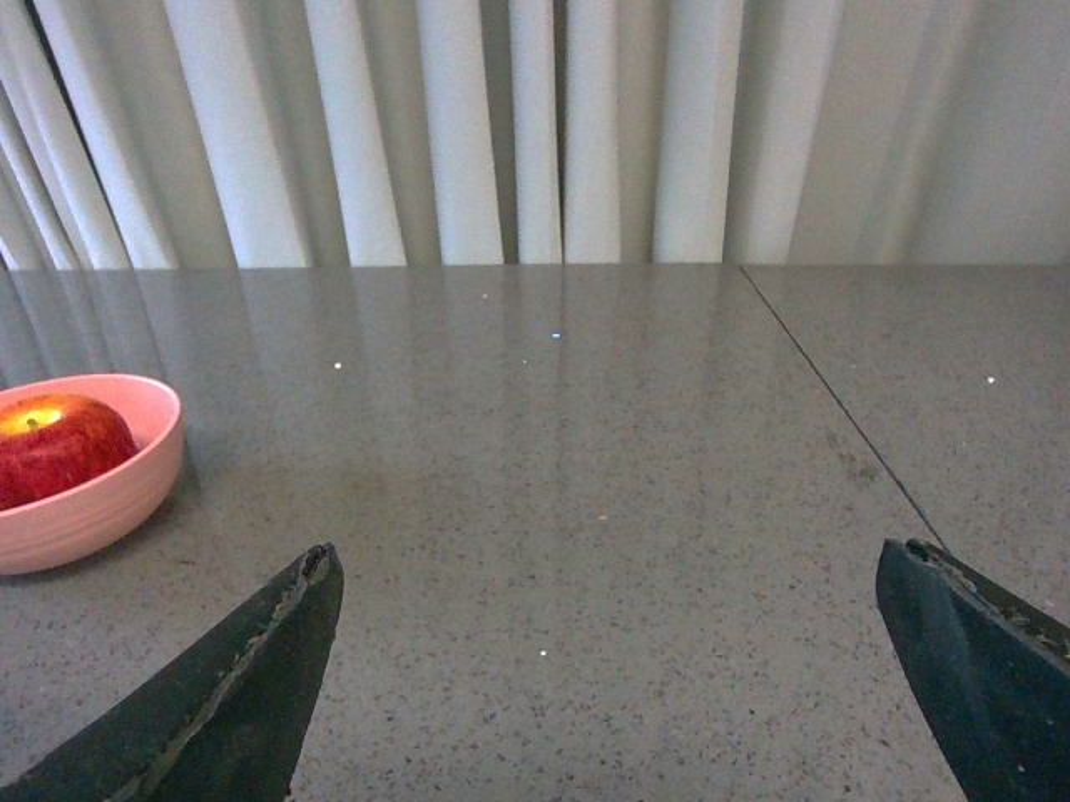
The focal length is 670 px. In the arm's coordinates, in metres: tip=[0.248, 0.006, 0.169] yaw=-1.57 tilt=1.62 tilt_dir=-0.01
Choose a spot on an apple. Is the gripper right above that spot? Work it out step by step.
Apple: pixel (61, 438)
Where the gripper would land: below the picture
Offset right in the picture: about -0.228 m
Offset up in the picture: about 0.183 m
Picture right, in the arm's axes = (cos(yaw), sin(yaw)) = (cos(-1.57), sin(-1.57)) = (0.001, -1.000)
Picture up, in the arm's axes = (-sin(yaw), cos(yaw)) = (1.000, 0.001)
Move = offset right * picture right + offset up * picture up = -0.228 * (0.001, -1.000) + 0.183 * (1.000, 0.001) = (0.183, 0.228) m
New position = tip + move = (0.248, 0.006) + (0.183, 0.228) = (0.431, 0.234) m
Distance to move = sqrt(0.183^2 + 0.228^2) = 0.292 m
Lined up (within 0.02 m)? 0.292 >= 0.02, so no
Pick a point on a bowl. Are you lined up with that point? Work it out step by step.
Bowl: pixel (45, 533)
Where the gripper would land: below the picture
Offset right in the picture: about -0.215 m
Offset up in the picture: about 0.141 m
Picture right, in the arm's axes = (cos(yaw), sin(yaw)) = (cos(-1.57), sin(-1.57)) = (0.001, -1.000)
Picture up, in the arm's axes = (-sin(yaw), cos(yaw)) = (1.000, 0.001)
Move = offset right * picture right + offset up * picture up = -0.215 * (0.001, -1.000) + 0.141 * (1.000, 0.001) = (0.141, 0.215) m
New position = tip + move = (0.248, 0.006) + (0.141, 0.215) = (0.389, 0.221) m
Distance to move = sqrt(0.141^2 + 0.215^2) = 0.257 m
Lined up (within 0.02 m)? 0.257 >= 0.02, so no
